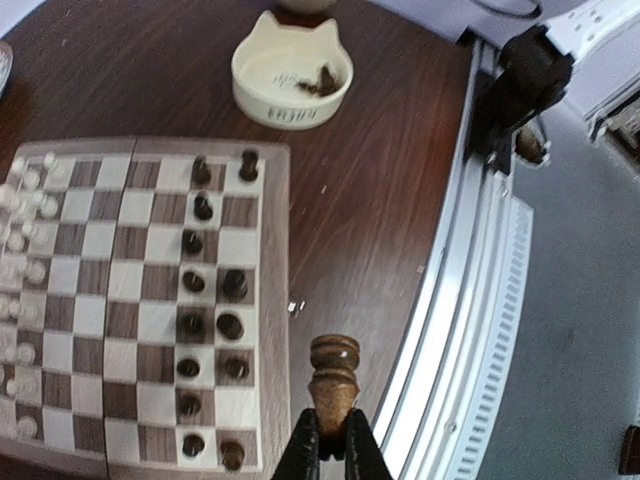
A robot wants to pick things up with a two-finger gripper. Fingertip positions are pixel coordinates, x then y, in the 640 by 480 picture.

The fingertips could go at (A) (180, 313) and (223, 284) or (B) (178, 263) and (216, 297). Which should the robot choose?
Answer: B

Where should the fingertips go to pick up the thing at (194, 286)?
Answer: [[181, 267], [208, 299]]

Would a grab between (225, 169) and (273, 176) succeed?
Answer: Yes

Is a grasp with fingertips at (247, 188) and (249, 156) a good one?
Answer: Yes

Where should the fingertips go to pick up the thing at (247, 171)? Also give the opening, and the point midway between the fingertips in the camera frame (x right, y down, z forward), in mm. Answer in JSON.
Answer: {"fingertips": [[218, 168], [281, 173]], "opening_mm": 53, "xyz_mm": [-66, -66, 270]}

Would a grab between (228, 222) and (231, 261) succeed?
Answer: No

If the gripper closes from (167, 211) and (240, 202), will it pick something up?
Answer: Yes

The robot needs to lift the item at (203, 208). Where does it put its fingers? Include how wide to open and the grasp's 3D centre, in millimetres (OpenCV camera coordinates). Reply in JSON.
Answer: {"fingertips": [[171, 215], [237, 206]], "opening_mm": 54, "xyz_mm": [-98, -31, 252]}

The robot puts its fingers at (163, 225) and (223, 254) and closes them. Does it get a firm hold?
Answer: Yes

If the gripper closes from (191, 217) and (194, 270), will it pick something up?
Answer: No

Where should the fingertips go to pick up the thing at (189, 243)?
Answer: [[175, 243], [210, 240]]

